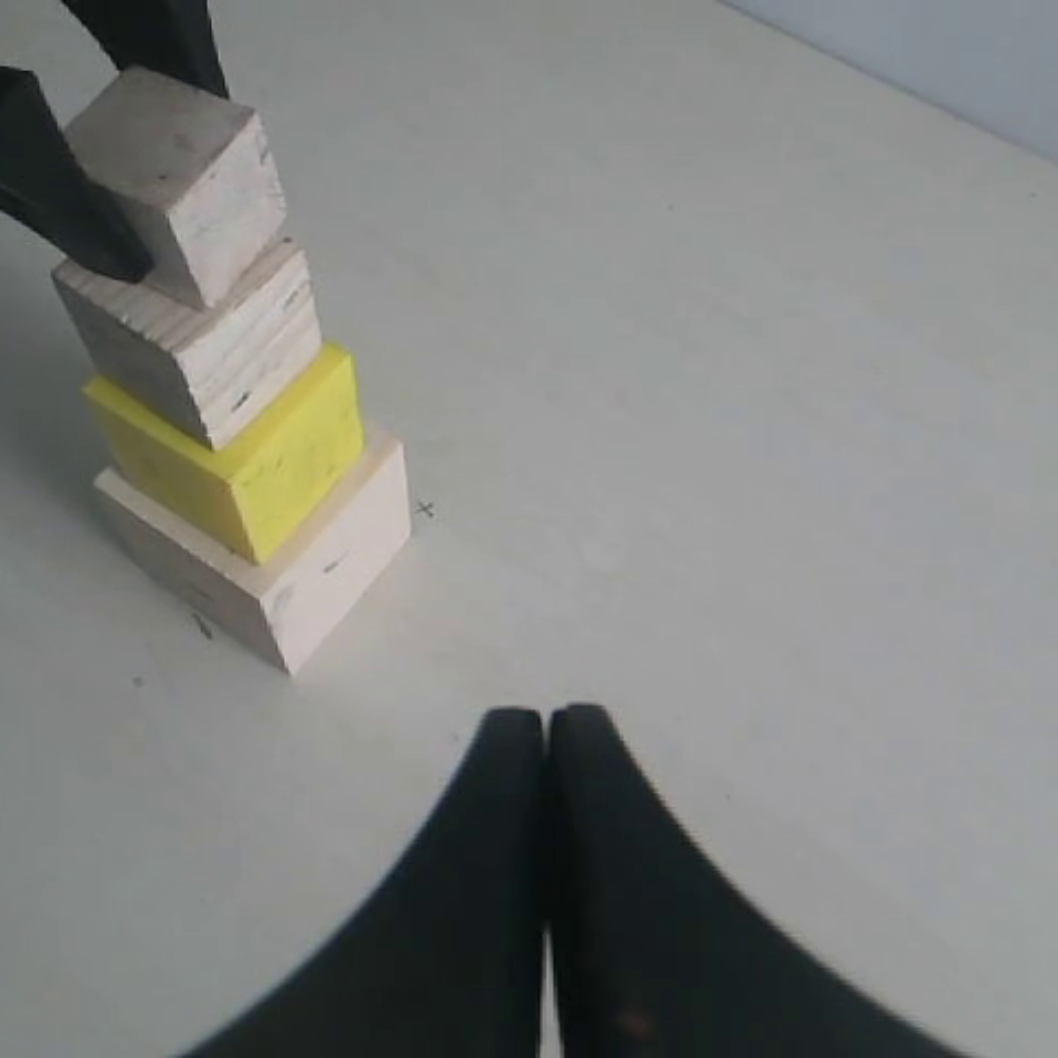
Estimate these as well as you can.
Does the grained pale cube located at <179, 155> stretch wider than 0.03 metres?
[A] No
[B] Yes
B
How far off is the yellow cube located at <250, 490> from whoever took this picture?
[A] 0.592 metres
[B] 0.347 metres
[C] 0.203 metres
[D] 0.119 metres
B
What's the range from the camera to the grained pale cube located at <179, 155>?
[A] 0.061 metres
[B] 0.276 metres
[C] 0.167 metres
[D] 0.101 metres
B
